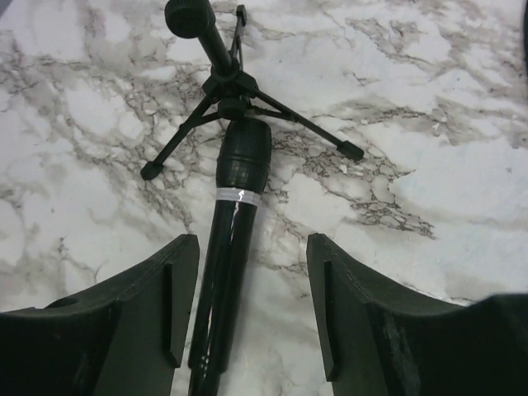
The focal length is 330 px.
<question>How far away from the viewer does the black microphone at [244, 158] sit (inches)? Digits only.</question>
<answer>10.0</answer>
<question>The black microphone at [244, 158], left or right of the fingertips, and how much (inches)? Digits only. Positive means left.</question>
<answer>0.4</answer>
